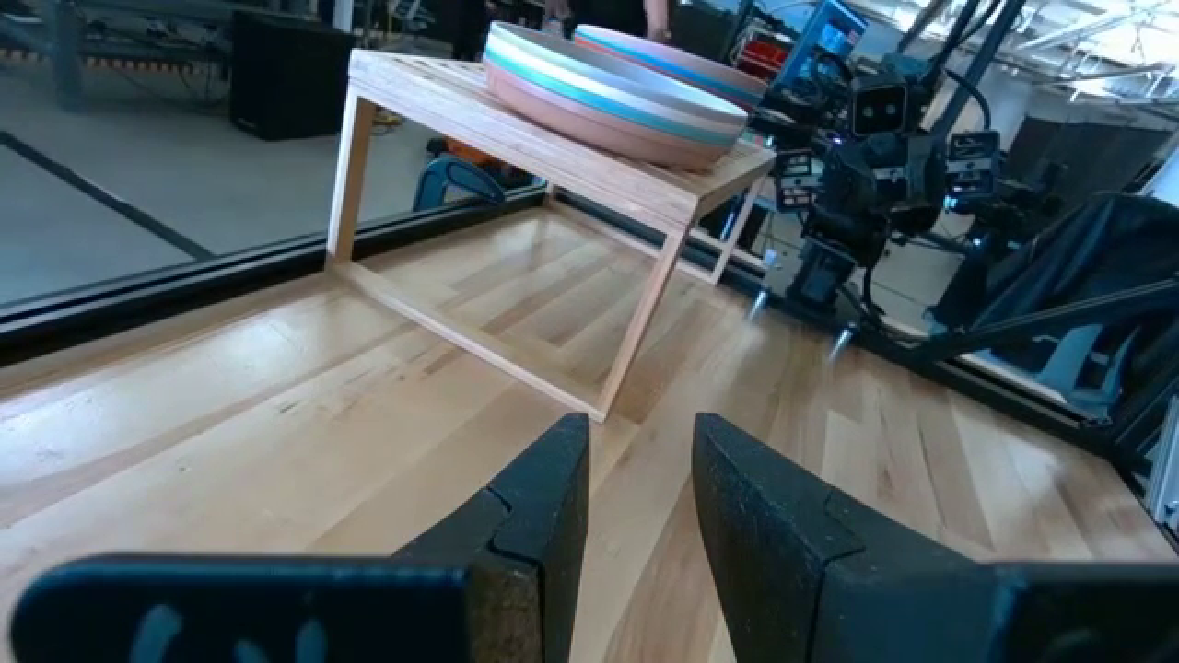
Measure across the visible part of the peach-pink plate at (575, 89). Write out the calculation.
Actual size ≈ 16.5 cm
Opposite edges: (486, 58), (730, 147)
Size in the image = √((730 - 486)² + (147 - 58)²) = 260 px
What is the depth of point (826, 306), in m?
0.722
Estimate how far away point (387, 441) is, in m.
0.336
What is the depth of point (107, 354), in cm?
32.5
